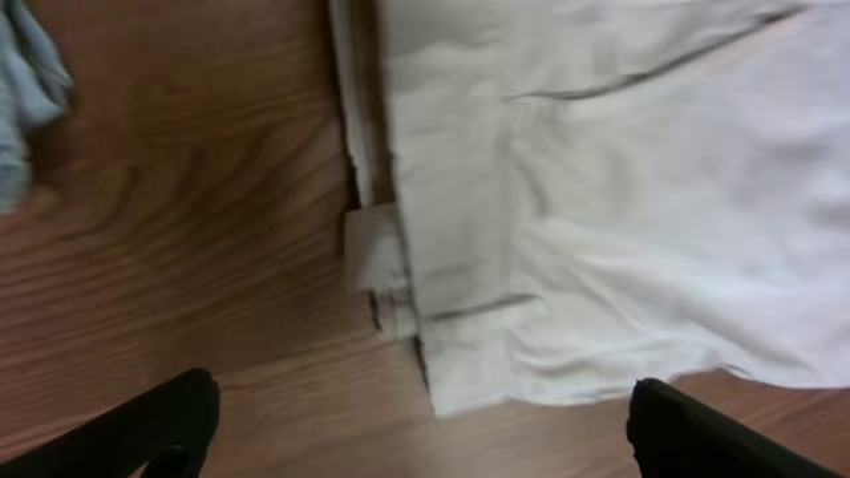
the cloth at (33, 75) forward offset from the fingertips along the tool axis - 10.5 cm
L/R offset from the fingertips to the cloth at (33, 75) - 15.1 cm left
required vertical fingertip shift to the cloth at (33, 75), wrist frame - 5.7 cm up
